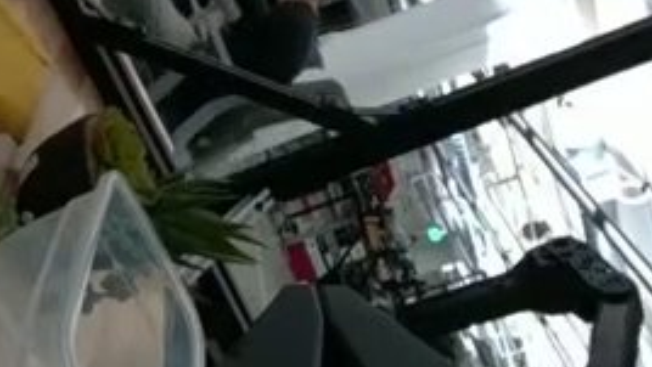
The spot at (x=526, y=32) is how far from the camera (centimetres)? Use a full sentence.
From the lens, the spot at (x=526, y=32) is about 420.7 centimetres away.

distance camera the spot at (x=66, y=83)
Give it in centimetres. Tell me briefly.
The camera depth at the spot at (x=66, y=83) is 68.4 centimetres.

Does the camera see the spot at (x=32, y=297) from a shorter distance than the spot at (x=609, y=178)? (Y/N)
Y

